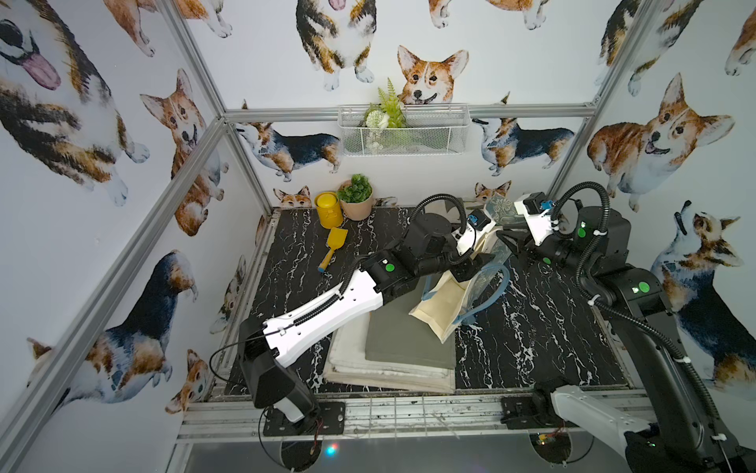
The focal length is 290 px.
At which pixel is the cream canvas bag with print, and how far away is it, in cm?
(406, 382), 79.0 cm
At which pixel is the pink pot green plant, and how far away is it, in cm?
(355, 195), 108.8 cm
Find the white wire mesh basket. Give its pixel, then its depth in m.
(432, 129), 0.860 m
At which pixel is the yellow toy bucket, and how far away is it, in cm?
(330, 217), 111.1 cm
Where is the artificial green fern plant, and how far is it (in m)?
(384, 121), 0.831 m
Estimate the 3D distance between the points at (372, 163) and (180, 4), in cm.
66.3
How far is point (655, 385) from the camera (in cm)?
40.7
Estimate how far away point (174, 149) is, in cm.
74.6
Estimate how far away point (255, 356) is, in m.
0.464
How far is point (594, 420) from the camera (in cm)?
53.8
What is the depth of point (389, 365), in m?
0.797
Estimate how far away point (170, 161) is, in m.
0.732
